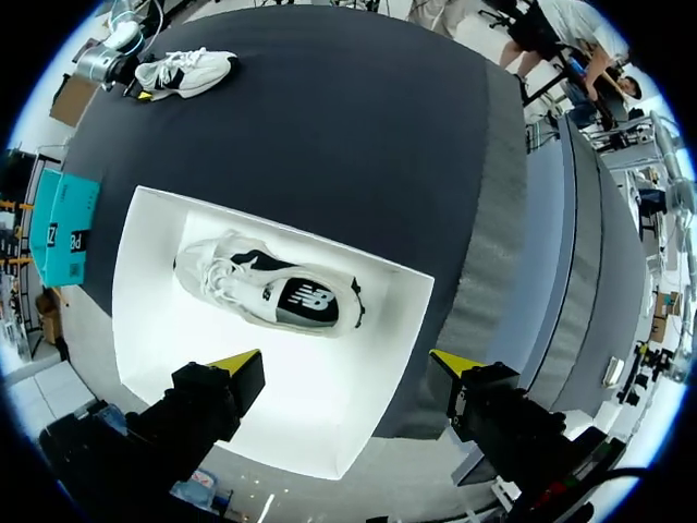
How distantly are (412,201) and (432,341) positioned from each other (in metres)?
0.240

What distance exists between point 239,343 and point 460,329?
38.7 cm

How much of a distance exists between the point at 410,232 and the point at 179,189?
1.387 feet

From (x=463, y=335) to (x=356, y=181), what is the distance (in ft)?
1.077

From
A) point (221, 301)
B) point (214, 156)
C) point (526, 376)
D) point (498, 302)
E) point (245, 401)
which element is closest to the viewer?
point (245, 401)

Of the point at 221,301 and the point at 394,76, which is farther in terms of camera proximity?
the point at 394,76

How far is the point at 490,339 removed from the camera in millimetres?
378

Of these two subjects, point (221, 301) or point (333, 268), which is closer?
point (221, 301)

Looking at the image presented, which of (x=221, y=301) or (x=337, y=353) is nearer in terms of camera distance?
(x=221, y=301)

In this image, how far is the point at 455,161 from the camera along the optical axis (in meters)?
0.354

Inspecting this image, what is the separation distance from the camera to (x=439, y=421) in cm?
38.0

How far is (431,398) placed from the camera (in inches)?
14.78

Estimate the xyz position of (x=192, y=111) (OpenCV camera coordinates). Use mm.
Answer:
(-326, -328, 319)

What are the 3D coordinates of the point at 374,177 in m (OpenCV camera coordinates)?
(0.044, -0.143, 0.347)

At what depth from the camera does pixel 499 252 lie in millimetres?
368

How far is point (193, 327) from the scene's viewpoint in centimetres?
33.5

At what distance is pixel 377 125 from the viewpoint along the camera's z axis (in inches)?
13.53

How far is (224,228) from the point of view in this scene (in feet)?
1.100

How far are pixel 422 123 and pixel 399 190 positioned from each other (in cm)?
15.0

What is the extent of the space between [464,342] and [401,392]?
0.149 m

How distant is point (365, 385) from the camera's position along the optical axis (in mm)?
299

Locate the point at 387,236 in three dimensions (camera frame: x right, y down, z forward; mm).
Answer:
(63, -46, 352)

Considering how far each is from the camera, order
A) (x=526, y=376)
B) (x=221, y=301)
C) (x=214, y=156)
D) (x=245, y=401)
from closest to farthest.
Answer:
(x=245, y=401)
(x=221, y=301)
(x=214, y=156)
(x=526, y=376)
